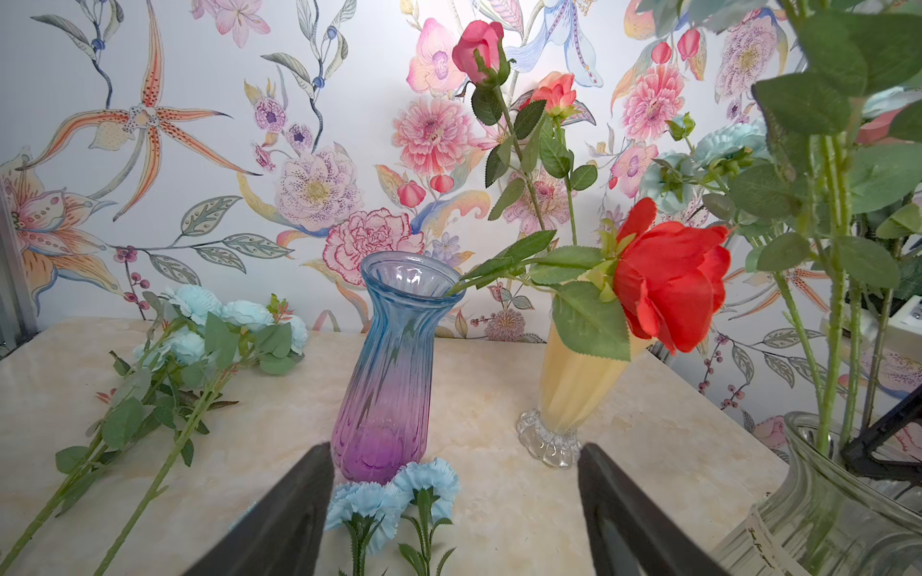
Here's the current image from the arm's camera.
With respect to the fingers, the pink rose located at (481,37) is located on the right.
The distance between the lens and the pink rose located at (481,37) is 323 millimetres.
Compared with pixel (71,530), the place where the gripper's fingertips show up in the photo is higher.
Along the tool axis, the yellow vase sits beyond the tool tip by 226 millimetres.
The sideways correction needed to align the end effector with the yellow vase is 141 millimetres right.
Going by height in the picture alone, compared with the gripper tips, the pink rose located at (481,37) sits higher.
